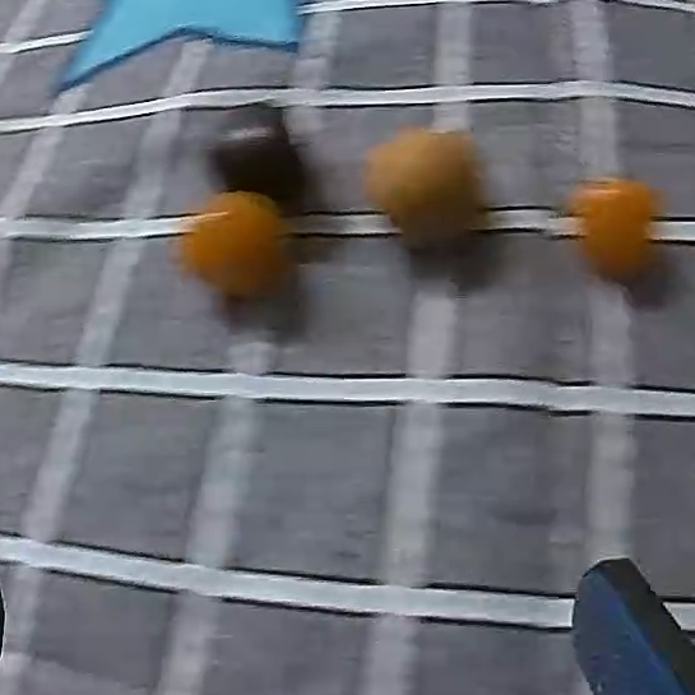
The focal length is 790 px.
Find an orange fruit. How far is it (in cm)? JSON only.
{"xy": [236, 245], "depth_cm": 16.6}
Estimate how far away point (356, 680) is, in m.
0.135
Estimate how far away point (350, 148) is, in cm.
19.4
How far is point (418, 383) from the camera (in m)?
0.160
